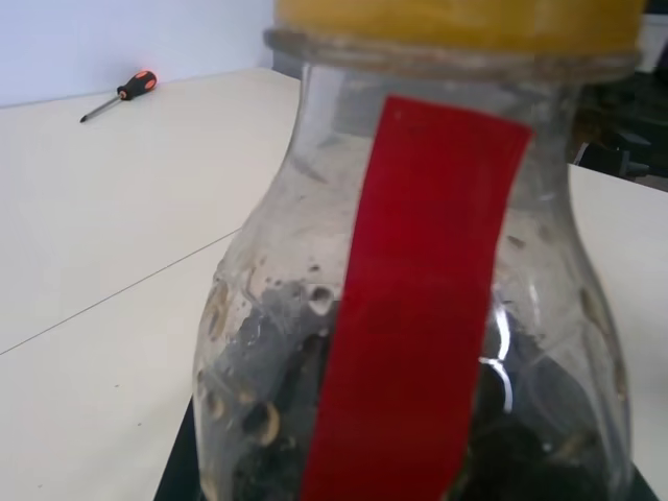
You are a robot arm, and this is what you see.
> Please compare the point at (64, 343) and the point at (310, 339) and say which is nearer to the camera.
point at (310, 339)
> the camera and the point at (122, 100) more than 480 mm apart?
Yes
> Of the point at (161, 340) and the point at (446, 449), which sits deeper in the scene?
point at (161, 340)
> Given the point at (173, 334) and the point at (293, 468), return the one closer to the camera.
point at (293, 468)
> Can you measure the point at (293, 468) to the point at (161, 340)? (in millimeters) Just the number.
207
